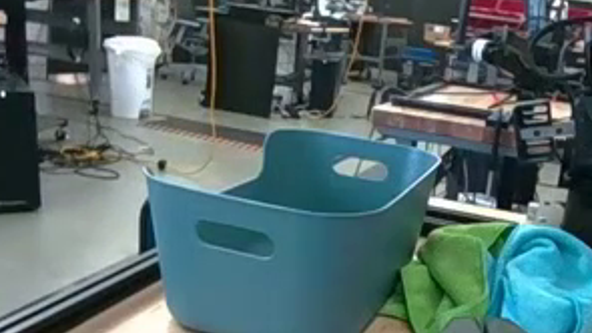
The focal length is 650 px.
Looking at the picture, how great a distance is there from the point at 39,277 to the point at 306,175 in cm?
227.1

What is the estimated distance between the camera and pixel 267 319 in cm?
47.3

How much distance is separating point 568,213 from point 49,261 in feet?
8.383

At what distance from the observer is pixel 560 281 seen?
1.760 feet

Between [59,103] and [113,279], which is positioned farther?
[59,103]

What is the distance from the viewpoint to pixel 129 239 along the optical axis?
10.394 ft

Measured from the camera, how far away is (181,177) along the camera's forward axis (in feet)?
13.750

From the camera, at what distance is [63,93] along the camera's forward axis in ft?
18.255

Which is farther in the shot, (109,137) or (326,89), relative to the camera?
(326,89)

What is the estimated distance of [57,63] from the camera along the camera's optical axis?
18.387 feet

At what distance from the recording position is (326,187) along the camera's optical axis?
0.712m

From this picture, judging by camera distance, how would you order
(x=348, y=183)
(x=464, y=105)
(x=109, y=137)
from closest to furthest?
(x=348, y=183)
(x=464, y=105)
(x=109, y=137)

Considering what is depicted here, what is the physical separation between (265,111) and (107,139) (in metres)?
1.436

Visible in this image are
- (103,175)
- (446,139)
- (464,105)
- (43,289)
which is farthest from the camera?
(103,175)

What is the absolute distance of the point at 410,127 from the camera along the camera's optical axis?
182.5 centimetres

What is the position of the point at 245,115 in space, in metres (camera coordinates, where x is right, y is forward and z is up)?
(-0.404, 5.965, 0.433)

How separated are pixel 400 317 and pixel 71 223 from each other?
2996 millimetres

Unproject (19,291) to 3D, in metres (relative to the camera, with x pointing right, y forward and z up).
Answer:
(-0.987, 2.562, -0.466)

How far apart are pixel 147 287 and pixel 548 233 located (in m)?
0.360

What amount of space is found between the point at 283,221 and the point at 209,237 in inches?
2.93

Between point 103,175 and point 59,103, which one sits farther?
point 59,103

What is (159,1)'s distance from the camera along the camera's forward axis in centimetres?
596.8

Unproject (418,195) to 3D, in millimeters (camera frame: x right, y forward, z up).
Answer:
(106, 558, -25)
